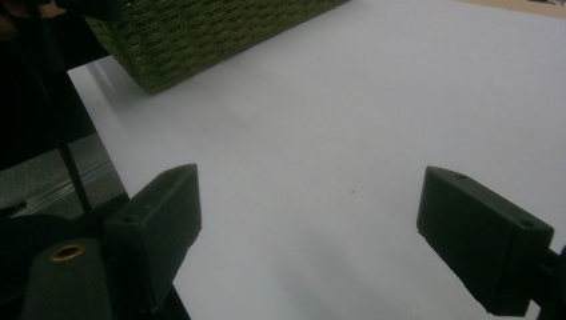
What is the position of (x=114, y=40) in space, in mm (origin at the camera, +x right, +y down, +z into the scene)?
(-202, -143, 346)

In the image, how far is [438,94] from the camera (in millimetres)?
283

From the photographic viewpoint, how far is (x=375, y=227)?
19.8 centimetres

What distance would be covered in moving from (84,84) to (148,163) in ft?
0.760

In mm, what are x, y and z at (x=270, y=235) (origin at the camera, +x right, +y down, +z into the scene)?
(-9, 54, 205)

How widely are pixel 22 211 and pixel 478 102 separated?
65.14 inches

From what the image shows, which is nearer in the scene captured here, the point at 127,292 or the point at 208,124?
the point at 127,292

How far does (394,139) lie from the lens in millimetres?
251

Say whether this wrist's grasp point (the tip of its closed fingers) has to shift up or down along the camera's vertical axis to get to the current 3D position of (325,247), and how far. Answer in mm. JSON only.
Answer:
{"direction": "down", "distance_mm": 52}

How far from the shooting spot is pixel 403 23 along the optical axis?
1.301ft

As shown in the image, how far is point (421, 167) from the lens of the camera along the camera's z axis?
0.741 ft

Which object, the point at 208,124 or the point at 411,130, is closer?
the point at 411,130

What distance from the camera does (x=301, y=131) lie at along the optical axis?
27.5 centimetres

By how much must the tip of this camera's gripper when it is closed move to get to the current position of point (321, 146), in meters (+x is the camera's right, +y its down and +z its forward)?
(0.025, -0.019, 0.146)

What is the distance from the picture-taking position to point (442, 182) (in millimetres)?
86

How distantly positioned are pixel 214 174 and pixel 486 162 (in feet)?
0.716

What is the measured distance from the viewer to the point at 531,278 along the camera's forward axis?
6.6cm

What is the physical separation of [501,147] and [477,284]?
0.657ft

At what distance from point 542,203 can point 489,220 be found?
171 millimetres

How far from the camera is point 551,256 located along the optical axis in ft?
0.212

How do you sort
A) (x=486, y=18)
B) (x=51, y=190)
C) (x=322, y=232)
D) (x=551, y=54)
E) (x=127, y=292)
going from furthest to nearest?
(x=51, y=190) > (x=486, y=18) > (x=551, y=54) > (x=322, y=232) > (x=127, y=292)

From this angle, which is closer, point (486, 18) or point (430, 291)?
point (430, 291)

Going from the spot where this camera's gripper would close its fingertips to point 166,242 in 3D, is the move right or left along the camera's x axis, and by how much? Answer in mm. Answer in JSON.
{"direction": "left", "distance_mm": 39}

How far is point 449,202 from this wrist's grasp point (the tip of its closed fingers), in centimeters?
4.9

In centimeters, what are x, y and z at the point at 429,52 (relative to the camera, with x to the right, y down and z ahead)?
(17.1, -12.5, 33.6)

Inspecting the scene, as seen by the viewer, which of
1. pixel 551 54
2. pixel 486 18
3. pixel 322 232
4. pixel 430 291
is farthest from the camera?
pixel 486 18

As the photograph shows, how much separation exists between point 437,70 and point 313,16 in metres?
0.226
